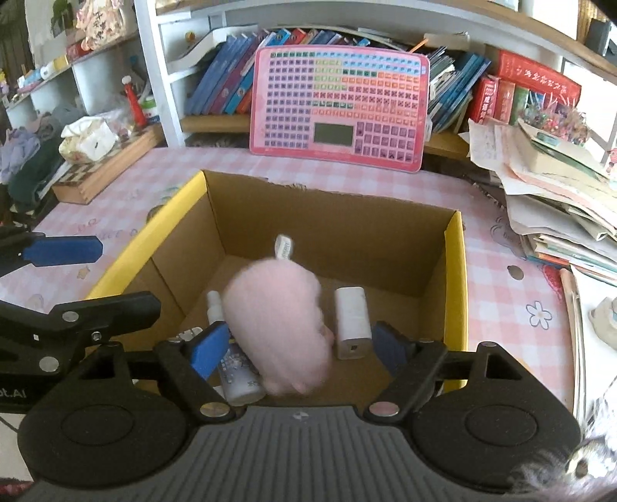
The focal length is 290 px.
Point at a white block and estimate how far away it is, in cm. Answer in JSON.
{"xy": [351, 320], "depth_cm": 22.7}
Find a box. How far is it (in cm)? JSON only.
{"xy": [455, 278], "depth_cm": 16.9}
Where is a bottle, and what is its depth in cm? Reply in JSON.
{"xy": [231, 363], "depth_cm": 21.7}
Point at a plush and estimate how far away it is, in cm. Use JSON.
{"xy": [278, 324], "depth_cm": 20.1}
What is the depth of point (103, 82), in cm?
66.4
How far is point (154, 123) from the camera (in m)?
0.613
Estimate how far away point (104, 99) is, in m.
0.700
